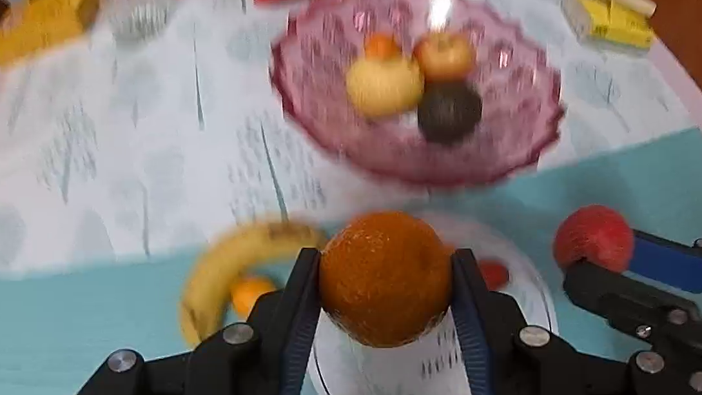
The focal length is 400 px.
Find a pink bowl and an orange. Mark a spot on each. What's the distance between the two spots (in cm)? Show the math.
Pink bowl: pixel (537, 84), depth ≈ 37.1 cm
Orange: pixel (384, 277), depth ≈ 10.0 cm
Offset in the image plane ≈ 18.9 cm
Depth offset = 37.1 − 10.0 = 27.1 cm
Distance = √(offset in the image plane² + depth offset²) = √(18.9² + 27.1²) = 33.0 cm
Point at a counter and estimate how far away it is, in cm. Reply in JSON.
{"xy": [60, 337], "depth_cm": 23.0}
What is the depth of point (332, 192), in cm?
34.4
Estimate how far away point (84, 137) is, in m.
0.34
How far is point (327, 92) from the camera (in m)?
0.37
